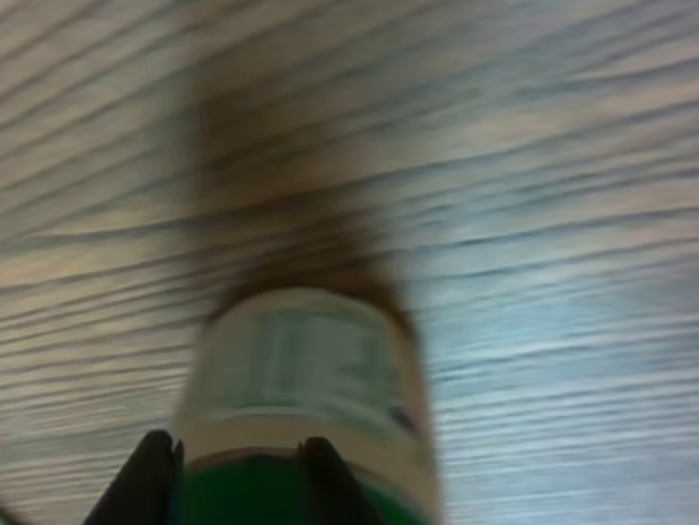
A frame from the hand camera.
Q: the depth at the spot at [282, 106]? Write numbers in words.
A: Six inches.
Q: Where along the depth axis is the spot at [604, 317], counting from the camera? Write numbers in words.
A: Seven inches.
Q: The spot at [627, 424] or the spot at [385, 265]: which one is farther away from the camera?
A: The spot at [627, 424].
Q: Tell me the distance from the camera to the spot at [133, 342]. Write numbers in words.
A: Seven inches.
Q: I'd like the distance from the camera to the spot at [75, 280]. Write numbers in words.
A: Seven inches.
Q: Find the distance between the spot at [140, 236] and the camera. Write numbers in words.
A: Six inches.
